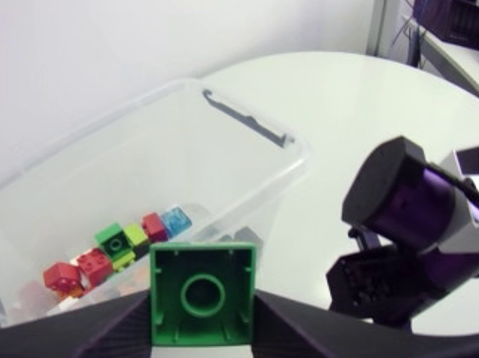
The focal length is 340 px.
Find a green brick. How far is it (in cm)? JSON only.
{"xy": [204, 271], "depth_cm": 10.2}
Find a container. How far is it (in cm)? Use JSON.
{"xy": [183, 150], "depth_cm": 41.1}
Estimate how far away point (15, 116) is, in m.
0.498
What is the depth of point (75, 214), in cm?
35.8
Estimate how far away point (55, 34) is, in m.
0.464
